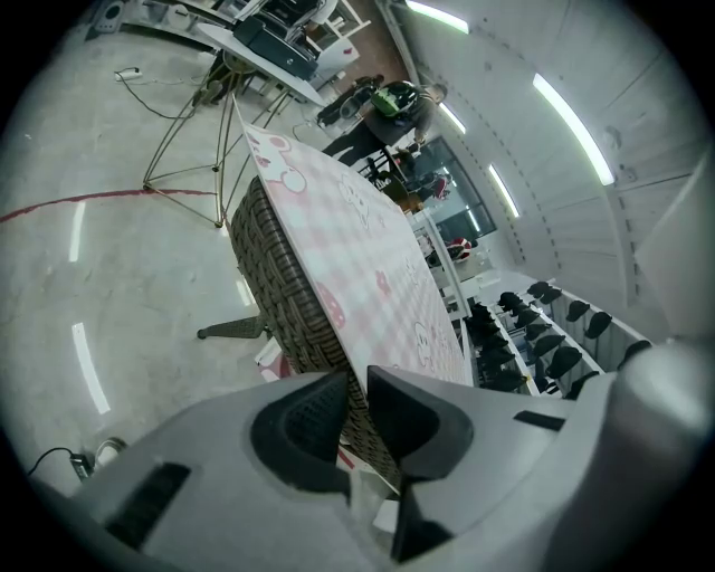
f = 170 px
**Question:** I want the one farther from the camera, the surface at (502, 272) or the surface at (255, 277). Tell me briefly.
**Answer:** The surface at (502, 272).

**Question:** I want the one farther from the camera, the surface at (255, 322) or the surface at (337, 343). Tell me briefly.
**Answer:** The surface at (255, 322).

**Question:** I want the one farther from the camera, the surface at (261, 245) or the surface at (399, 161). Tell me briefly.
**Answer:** The surface at (399, 161).

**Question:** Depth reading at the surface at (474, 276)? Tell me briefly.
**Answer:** That's 163.7 in.

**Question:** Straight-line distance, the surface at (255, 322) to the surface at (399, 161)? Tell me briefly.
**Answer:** 107.3 in

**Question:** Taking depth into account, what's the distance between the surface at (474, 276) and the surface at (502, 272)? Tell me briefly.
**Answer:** 34.8 in

